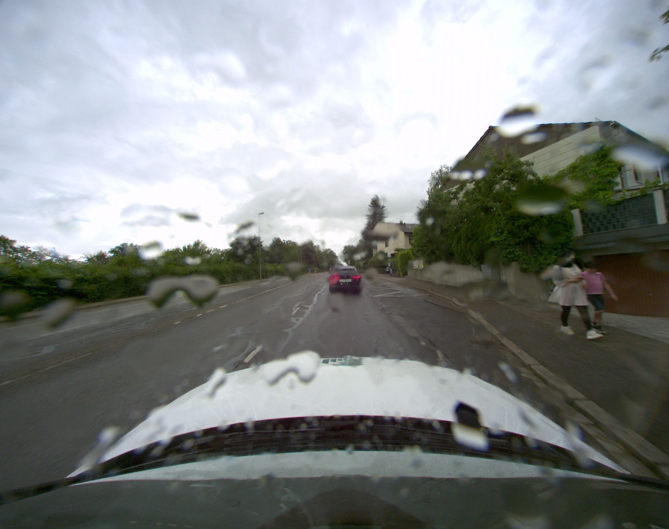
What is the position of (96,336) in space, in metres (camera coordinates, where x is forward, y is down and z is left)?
(6.04, 1.75, 5.85)

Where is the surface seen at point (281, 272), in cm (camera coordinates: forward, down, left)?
(5649, 203, 1302)

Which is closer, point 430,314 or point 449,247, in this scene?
point 430,314

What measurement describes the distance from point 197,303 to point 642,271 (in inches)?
673

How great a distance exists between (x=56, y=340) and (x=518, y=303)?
483 inches

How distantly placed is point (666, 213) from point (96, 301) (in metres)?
27.8

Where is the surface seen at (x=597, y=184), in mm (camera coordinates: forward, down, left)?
(11436, -3539, -11803)

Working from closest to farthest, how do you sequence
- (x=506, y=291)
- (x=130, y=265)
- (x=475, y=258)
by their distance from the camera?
1. (x=506, y=291)
2. (x=475, y=258)
3. (x=130, y=265)

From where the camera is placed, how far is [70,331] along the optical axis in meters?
6.79

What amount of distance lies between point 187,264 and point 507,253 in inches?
1314

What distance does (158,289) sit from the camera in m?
21.4

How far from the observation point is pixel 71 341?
5.66 m

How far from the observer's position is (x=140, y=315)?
8973mm

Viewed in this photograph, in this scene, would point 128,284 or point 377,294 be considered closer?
point 377,294

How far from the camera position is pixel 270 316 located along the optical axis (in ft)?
24.5

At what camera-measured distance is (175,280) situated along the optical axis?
77.5 ft

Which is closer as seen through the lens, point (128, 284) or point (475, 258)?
point (475, 258)

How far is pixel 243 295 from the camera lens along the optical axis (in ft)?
47.5

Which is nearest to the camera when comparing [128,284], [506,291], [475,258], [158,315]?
[158,315]

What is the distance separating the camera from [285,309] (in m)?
8.80

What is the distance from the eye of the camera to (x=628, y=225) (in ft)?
28.9

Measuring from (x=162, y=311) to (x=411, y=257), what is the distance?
22.5 m

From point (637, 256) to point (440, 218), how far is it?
6836 mm
